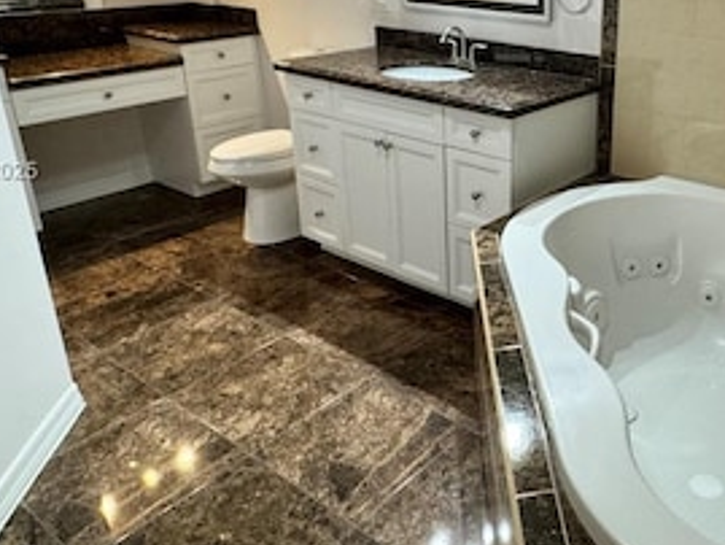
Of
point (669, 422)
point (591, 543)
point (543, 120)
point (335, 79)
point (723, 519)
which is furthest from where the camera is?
point (335, 79)

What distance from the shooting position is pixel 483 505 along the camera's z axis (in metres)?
1.79

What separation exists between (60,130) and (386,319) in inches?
85.5

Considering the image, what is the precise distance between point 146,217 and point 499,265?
2447 mm

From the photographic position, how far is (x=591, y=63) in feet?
7.39

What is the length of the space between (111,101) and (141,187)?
84 cm

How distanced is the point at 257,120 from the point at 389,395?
86.3 inches

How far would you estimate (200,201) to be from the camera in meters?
3.92

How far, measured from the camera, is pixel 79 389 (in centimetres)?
247

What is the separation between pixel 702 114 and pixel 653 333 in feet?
2.51

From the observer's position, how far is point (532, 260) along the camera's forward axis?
5.75 ft

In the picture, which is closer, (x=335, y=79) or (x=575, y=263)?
(x=575, y=263)

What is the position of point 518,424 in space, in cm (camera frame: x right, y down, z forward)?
(31, 28, 127)

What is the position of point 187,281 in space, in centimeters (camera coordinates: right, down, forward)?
(-65, 0, 312)

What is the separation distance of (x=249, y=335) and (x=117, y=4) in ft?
7.08

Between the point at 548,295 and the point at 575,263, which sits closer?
the point at 548,295

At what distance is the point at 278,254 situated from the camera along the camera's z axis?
3.26m

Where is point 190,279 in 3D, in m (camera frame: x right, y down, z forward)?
(-0.65, -0.01, 3.14)

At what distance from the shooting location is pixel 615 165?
2316mm

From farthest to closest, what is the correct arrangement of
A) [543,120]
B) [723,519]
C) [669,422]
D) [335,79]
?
[335,79], [543,120], [669,422], [723,519]

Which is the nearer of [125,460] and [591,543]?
[591,543]

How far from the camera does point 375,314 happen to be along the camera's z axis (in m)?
2.69

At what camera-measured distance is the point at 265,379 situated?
2.42m
